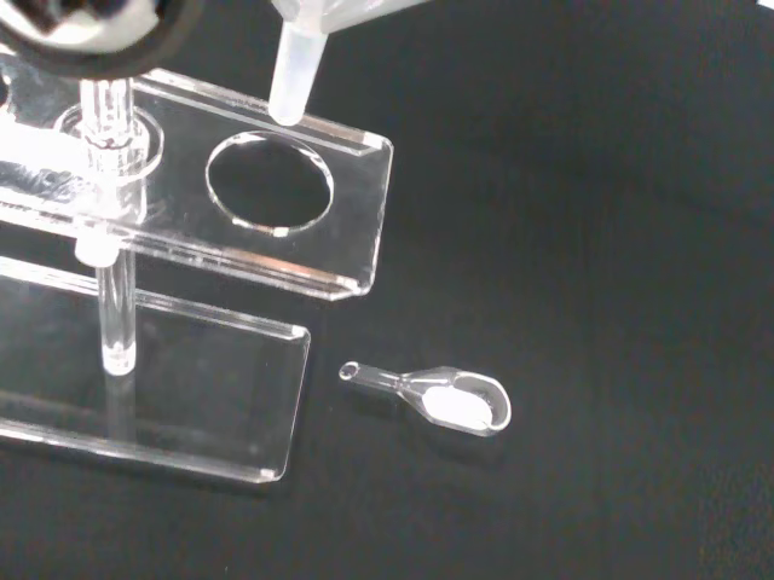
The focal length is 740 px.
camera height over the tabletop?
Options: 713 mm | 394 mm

394 mm

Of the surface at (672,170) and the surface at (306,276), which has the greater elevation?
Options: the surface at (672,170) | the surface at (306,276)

the surface at (306,276)

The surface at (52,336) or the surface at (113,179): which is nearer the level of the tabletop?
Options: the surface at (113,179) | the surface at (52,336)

the surface at (52,336)

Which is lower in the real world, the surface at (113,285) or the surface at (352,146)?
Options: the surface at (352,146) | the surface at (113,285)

the surface at (113,285)

